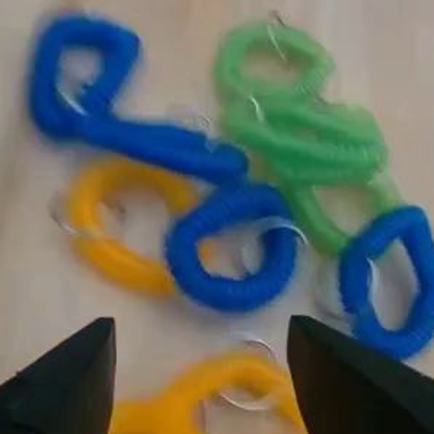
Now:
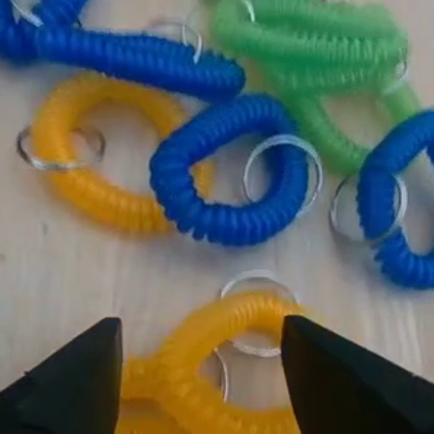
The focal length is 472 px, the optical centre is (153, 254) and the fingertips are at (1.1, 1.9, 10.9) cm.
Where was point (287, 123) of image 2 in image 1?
[283, 208]
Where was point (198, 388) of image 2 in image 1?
[191, 430]
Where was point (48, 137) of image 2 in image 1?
[78, 205]
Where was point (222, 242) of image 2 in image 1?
[219, 308]
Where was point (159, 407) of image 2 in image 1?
out of view
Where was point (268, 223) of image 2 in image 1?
[261, 294]
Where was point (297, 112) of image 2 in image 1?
[292, 198]
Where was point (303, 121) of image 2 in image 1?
[297, 206]
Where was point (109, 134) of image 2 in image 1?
[130, 205]
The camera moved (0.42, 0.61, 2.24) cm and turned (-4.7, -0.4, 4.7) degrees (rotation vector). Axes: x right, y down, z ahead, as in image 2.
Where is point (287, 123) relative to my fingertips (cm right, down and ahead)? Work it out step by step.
In image 1: (283, 208)
Lens distortion: small
With the camera's turn undone = (283, 208) rotated by (4.7, 0.4, -4.7) degrees = (282, 158)
Parallax in y = 158 - 123 = 35 px
Pixels from centre = 158 - 254 = -96 px
Depth = (focal length · move down - pixels from centre · move ahead) / parallax = (472 · 0.61 - (-96) · 2.24) / 35 = (287.92 - (-215.04)) / 35 = 502.96 / 35 = 14.4 cm
Right of the camera = (x - centre x) · depth / focal length = (287 - 153) · 14.4 / 472 = 4.1 cm
Down from the camera = (y - centre y) · depth / focal length = (123 - 254) · 14.4 / 472 = -4.0 cm
From the fingertips = (right, down, depth) - fingertips = (4.1, -4.0, 14.4) - (1.1, 1.9, 10.9) = (3.0, -5.9, 3.5) cm
Between the fingers? no
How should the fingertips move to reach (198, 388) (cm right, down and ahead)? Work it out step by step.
In image 1: (191, 430)
Lens distortion: small
With the camera's turn undone = (191, 430) rotated by (4.7, 0.4, -4.7) degrees = (206, 384)
Parallax in x = 206 - 198 = 8 px, too small to triangulate
Depth ≈ 10.9 cm
Right of the camera = (x - centre x) · depth / focal length = (198 - 153) · 10.9 / 472 = 1.0 cm
Down from the camera = (y - centre y) · depth / focal length = (388 - 254) · 10.9 / 472 = 3.1 cm
From the fingertips = (right, down, depth) - fingertips = (1.0, 3.1, 10.9) - (1.1, 1.9, 10.9) = (-0.1, 1.2, 0.0) cm
Between the fingers? maybe
